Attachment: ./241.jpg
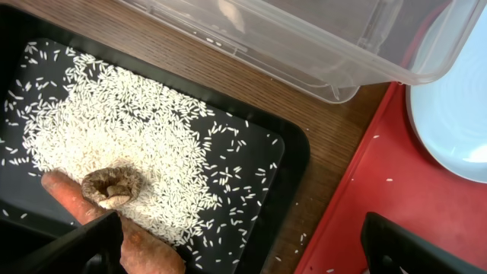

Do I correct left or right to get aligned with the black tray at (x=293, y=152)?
right
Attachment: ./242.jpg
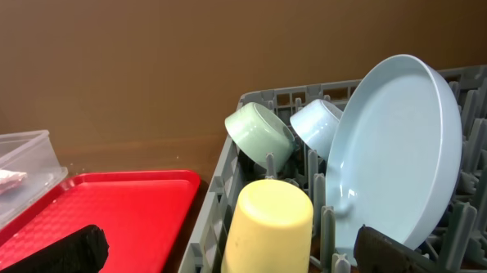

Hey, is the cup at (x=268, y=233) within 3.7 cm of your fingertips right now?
nope
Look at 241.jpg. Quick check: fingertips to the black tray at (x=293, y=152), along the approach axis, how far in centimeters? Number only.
13.4
